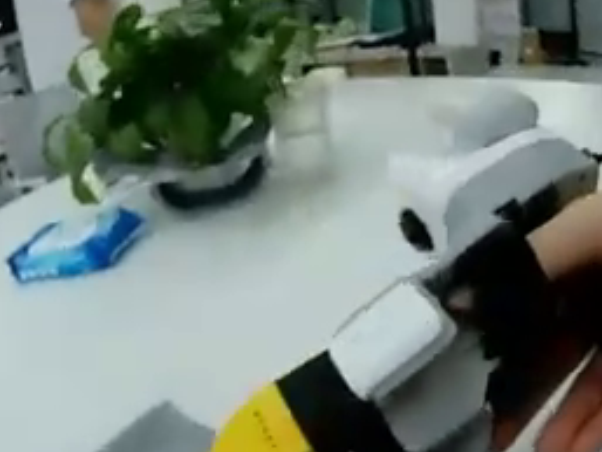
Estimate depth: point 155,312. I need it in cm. 43.6 cm.
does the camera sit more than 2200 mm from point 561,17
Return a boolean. True
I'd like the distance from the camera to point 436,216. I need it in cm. 18.0 cm.
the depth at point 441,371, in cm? 13.3 cm.
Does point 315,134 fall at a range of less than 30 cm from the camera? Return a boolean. False
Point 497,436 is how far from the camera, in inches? 6.6 in.
